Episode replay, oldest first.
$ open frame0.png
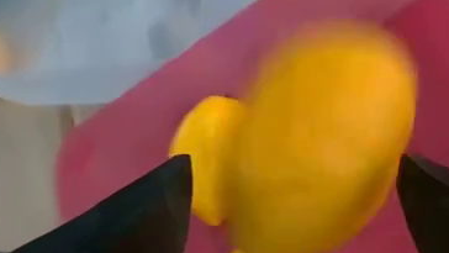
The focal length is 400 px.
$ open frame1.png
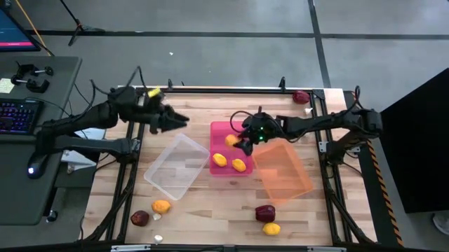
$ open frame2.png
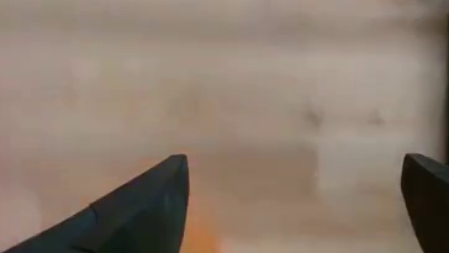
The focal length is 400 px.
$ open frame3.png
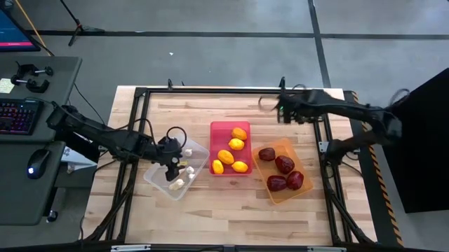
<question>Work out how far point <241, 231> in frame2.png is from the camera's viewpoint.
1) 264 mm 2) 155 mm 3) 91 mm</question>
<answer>1</answer>
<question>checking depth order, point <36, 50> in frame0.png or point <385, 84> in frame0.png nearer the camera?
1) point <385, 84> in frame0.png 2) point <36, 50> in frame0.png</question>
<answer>1</answer>
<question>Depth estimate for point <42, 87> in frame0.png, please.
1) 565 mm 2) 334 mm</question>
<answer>2</answer>
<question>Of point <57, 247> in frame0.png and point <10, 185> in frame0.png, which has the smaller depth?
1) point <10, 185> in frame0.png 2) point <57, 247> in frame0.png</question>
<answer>2</answer>
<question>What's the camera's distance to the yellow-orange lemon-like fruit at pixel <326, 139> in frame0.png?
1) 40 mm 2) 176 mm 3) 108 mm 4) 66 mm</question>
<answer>3</answer>
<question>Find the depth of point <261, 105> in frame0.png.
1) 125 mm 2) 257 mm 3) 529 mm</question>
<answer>1</answer>
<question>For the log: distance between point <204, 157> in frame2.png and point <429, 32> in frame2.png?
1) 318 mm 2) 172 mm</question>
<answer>2</answer>
